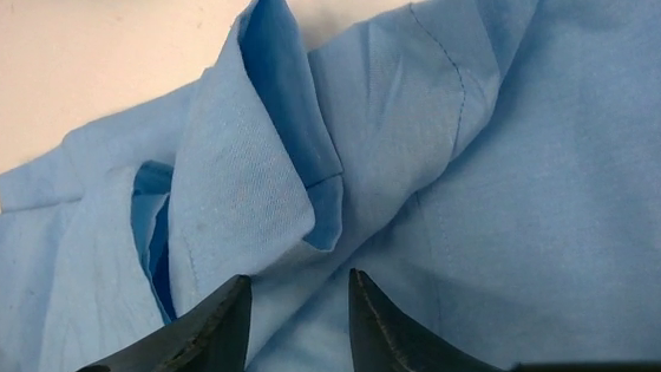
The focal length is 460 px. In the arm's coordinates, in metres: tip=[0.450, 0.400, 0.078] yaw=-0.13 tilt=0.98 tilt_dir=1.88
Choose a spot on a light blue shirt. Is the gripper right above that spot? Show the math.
Light blue shirt: at (479, 149)
Spot straight below the gripper: (316, 279)
Gap right in the image ≈ 0.052 m
Gap up in the image ≈ 0.042 m
Image right, in the arm's axes = (cos(yaw), sin(yaw)) = (cos(-0.13), sin(-0.13)) = (0.992, -0.130)
Image up, in the arm's axes = (-sin(yaw), cos(yaw)) = (0.130, 0.992)
Move = gap right * image right + gap up * image up = 0.052 * (0.992, -0.130) + 0.042 * (0.130, 0.992) = (0.057, 0.035) m
Target = tip + move = (0.450, 0.400) + (0.057, 0.035) = (0.507, 0.435) m
Length of the move = sqrt(0.057^2 + 0.035^2) = 0.067 m
Lined up (within 0.02 m)? 0.067 >= 0.02, so no
